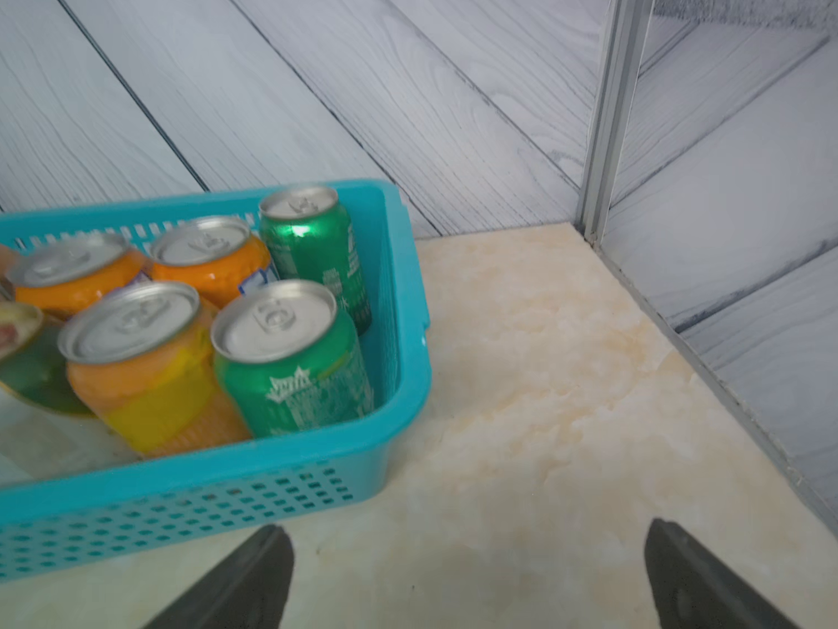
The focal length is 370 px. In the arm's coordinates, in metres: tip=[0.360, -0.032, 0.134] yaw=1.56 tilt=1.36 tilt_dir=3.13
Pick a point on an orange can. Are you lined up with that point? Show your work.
Orange can: pixel (209, 255)
Spot straight below the gripper: below the image
Error right in the image ≈ -0.152 m
Error up in the image ≈ 0.143 m
Image right, in the arm's axes = (cos(yaw), sin(yaw)) = (cos(1.56), sin(1.56)) = (0.011, 1.000)
Image up, in the arm's axes = (-sin(yaw), cos(yaw)) = (-1.000, 0.011)
Move = error right × image right + error up × image up = -0.152 × (0.011, 1.000) + 0.143 × (-1.000, 0.011) = (-0.145, -0.150) m
Target = tip + move = (0.360, -0.032) + (-0.145, -0.150) = (0.215, -0.182) m
Length of the move = √((-0.145)² + (-0.150)²) = 0.209 m
Lined up (within 0.02 m)? 0.209 ≥ 0.02, so no
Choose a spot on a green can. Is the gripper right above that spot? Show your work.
Green can: pixel (290, 370)
Spot straight below the gripper: below the image
Error right in the image ≈ -0.077 m
Error up in the image ≈ 0.066 m
Image right, in the arm's axes = (cos(yaw), sin(yaw)) = (cos(1.56), sin(1.56)) = (0.011, 1.000)
Image up, in the arm's axes = (-sin(yaw), cos(yaw)) = (-1.000, 0.011)
Move = error right × image right + error up × image up = -0.077 × (0.011, 1.000) + 0.066 × (-1.000, 0.011) = (-0.067, -0.076) m
Target = tip + move = (0.360, -0.032) + (-0.067, -0.076) = (0.293, -0.108) m
Length of the move = √((-0.067)² + (-0.076)²) = 0.101 m
Lined up (within 0.02 m)? 0.101 ≥ 0.02, so no
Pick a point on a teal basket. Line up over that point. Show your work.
Teal basket: pixel (128, 495)
Spot straight below the gripper: below the image
Error right in the image ≈ -0.117 m
Error up in the image ≈ 0.020 m
Image right, in the arm's axes = (cos(yaw), sin(yaw)) = (cos(1.56), sin(1.56)) = (0.011, 1.000)
Image up, in the arm's axes = (-sin(yaw), cos(yaw)) = (-1.000, 0.011)
Move = error right × image right + error up × image up = -0.117 × (0.011, 1.000) + 0.020 × (-1.000, 0.011) = (-0.021, -0.117) m
Target = tip + move = (0.360, -0.032) + (-0.021, -0.117) = (0.339, -0.149) m
Length of the move = √((-0.021)² + (-0.117)²) = 0.119 m
Lined up to begin with (within 0.02 m)? 0.119 ≥ 0.02, so no
